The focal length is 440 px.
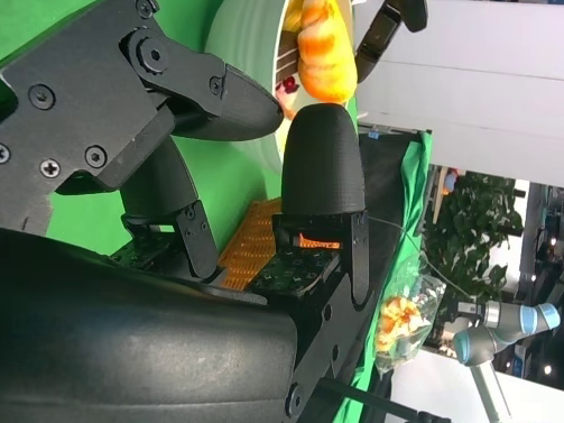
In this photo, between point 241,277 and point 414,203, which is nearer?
point 241,277

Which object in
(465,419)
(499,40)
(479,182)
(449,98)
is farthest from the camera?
(479,182)

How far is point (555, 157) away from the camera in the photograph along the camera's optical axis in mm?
2516

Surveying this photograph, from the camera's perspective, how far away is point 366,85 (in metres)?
2.738

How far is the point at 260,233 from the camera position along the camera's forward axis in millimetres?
480

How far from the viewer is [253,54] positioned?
1.053ft

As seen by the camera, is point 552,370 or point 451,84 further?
point 552,370

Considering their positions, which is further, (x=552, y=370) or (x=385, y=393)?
(x=552, y=370)

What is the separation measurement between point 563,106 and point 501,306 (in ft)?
5.349

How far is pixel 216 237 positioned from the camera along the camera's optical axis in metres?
0.467

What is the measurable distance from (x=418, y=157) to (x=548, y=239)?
488.1 cm

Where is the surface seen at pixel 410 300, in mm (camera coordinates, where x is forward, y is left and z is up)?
(1103, -332, -228)

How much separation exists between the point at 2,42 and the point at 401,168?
1129 millimetres

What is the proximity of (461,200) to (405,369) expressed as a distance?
2.820 metres

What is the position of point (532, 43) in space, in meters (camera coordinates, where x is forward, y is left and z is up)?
(2.103, -1.238, 0.834)

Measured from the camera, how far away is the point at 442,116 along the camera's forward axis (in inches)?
104.62

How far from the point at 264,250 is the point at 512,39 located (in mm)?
2243

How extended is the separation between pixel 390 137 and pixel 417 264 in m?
0.410

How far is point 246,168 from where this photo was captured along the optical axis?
496 millimetres

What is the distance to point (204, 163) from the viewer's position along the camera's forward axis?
42.1 centimetres

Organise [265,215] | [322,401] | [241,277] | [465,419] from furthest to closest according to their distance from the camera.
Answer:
[465,419]
[322,401]
[265,215]
[241,277]

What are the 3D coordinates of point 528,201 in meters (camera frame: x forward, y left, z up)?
(5.206, -3.037, 0.125)

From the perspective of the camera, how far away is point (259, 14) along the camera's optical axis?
0.322 metres
